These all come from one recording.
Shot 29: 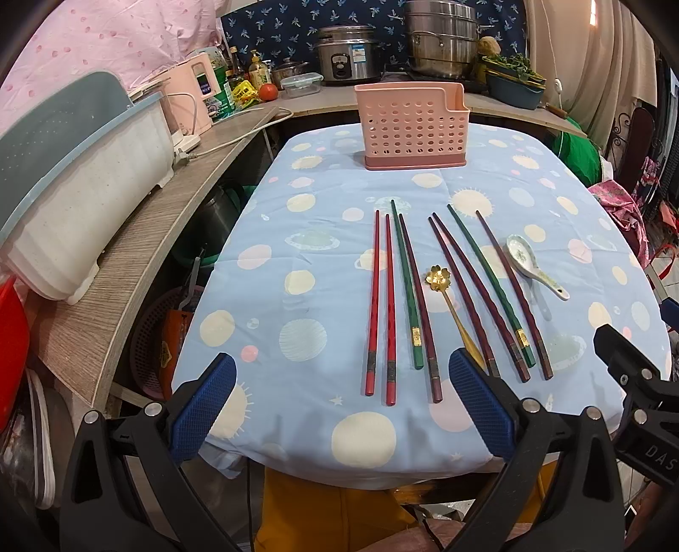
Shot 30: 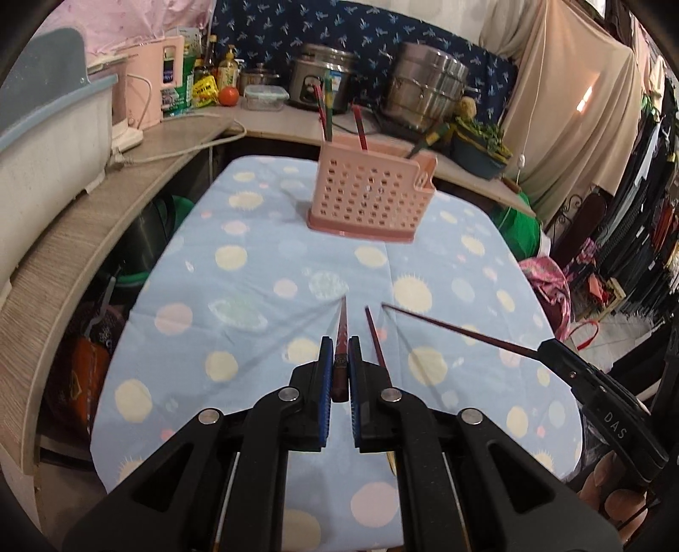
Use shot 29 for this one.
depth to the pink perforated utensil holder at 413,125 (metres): 0.352
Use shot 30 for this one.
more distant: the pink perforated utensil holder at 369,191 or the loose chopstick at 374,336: pink perforated utensil holder
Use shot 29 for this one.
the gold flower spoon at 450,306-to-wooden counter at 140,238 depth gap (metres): 0.053
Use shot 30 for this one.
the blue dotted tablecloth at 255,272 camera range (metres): 0.324
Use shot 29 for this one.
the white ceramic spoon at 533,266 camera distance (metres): 0.247
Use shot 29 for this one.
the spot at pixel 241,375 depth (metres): 0.229
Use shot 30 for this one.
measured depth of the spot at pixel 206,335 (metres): 0.250
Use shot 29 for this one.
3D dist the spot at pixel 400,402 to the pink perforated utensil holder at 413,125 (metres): 0.381
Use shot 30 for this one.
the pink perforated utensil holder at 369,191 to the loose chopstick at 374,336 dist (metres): 0.201
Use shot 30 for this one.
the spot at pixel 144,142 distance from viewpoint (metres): 0.389
